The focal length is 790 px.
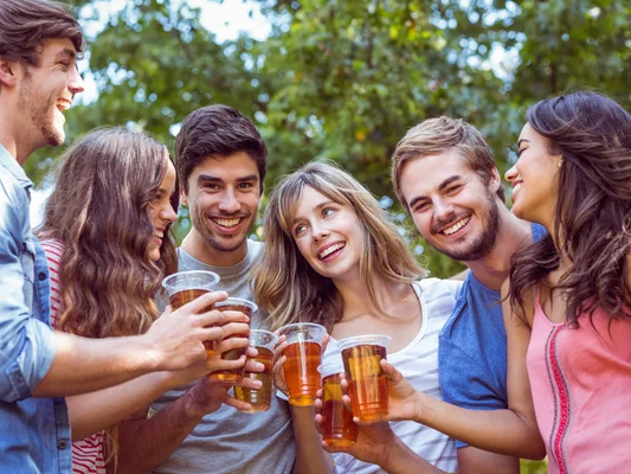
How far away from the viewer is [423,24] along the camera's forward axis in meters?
8.47

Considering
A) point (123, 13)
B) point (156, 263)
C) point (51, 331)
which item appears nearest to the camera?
point (51, 331)

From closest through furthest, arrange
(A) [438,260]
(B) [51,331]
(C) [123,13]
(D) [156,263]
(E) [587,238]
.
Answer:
(B) [51,331], (E) [587,238], (D) [156,263], (A) [438,260], (C) [123,13]

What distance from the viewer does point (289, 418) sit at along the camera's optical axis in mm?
4043

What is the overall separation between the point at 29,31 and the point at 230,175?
1.79m

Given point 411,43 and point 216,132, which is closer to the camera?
point 216,132

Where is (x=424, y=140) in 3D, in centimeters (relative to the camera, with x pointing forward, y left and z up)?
(419, -58, 51)

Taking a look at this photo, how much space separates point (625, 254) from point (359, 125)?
5.48 metres

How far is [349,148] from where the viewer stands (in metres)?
8.55

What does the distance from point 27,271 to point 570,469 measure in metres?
2.00

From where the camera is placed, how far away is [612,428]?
2765mm

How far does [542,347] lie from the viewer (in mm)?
3015

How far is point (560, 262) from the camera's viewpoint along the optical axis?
3243 millimetres

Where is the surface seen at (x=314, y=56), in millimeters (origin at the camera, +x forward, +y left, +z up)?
(8148, 12, 1856)

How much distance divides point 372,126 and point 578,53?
96.7 inches

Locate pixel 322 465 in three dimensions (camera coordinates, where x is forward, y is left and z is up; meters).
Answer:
(3.83, -0.03, -1.10)

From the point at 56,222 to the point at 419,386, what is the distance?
1.83 m

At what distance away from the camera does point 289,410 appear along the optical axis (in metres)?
4.05

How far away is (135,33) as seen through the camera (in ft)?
31.5

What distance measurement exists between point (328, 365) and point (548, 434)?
34.3 inches

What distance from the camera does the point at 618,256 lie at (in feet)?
9.28

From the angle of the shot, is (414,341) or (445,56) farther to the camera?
(445,56)

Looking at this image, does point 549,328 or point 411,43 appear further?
point 411,43
